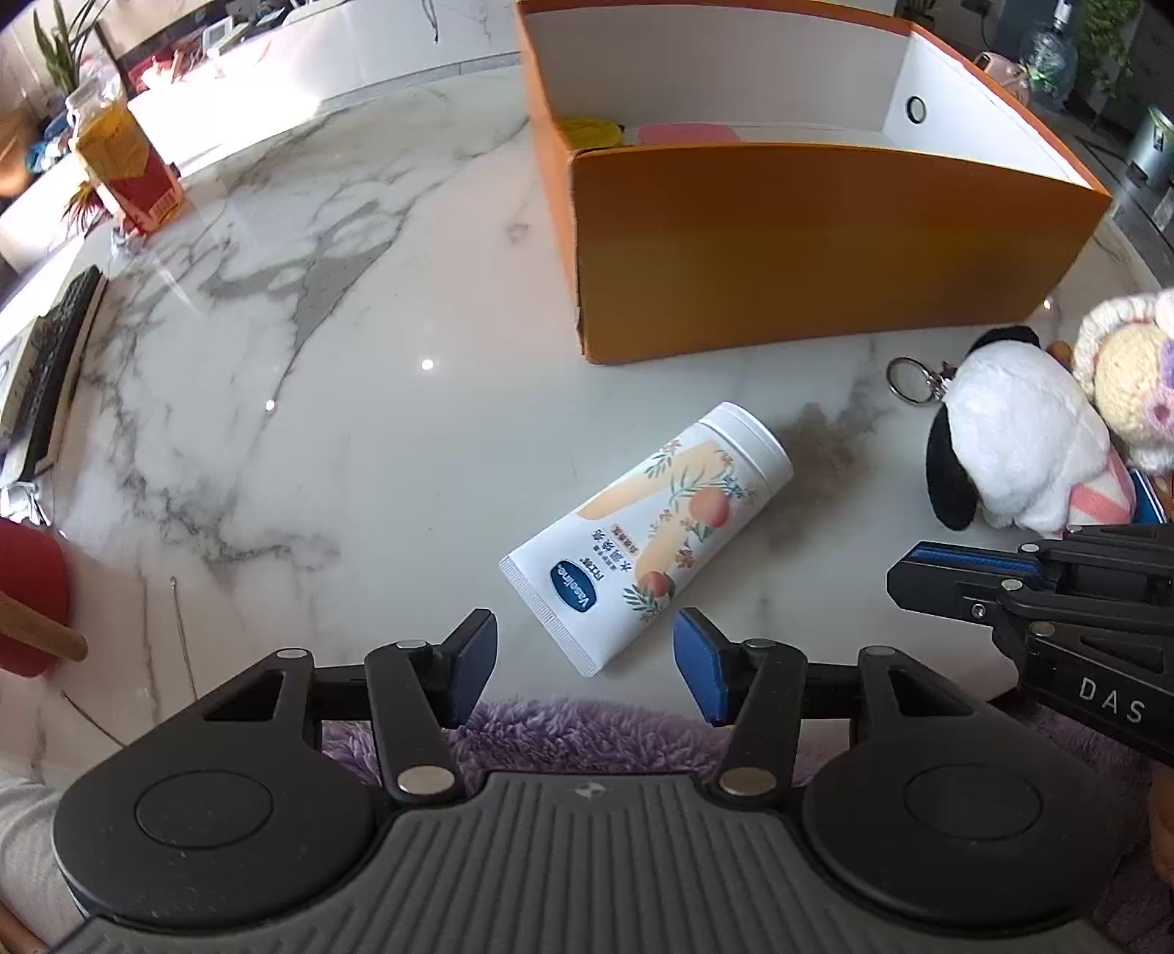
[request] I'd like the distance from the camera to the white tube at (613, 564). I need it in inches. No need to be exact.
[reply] Looks like 7 inches.
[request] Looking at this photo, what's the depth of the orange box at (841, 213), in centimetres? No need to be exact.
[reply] It's about 17 centimetres away.
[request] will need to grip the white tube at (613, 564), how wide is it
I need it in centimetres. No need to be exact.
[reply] Probably around 4 centimetres.
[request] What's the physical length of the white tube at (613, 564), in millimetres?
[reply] Around 110 millimetres long.
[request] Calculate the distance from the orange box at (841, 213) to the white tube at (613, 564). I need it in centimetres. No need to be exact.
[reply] roughly 16 centimetres
